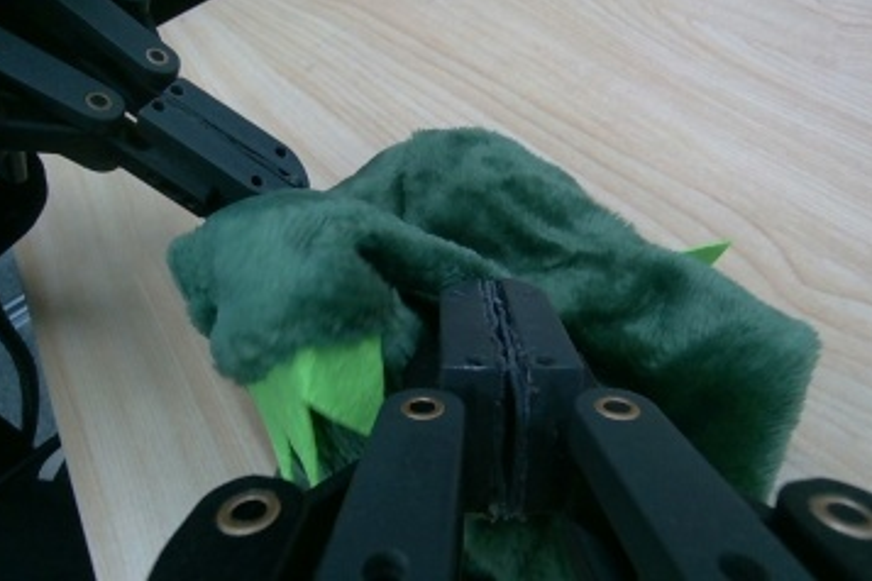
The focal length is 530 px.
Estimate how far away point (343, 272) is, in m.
0.098
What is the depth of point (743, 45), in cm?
26.4
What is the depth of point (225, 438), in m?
0.197
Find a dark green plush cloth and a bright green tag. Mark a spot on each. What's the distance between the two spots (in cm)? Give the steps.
Dark green plush cloth: at (457, 211), depth ≈ 16.8 cm
Bright green tag: at (328, 382), depth ≈ 9.5 cm
Gap in the image plane ≈ 4.8 cm
Depth gap = 16.8 - 9.5 = 7.3 cm
Distance = sqrt(gap in the image plane^2 + depth gap^2) = sqrt(4.8^2 + 7.3^2) = 8.7 cm
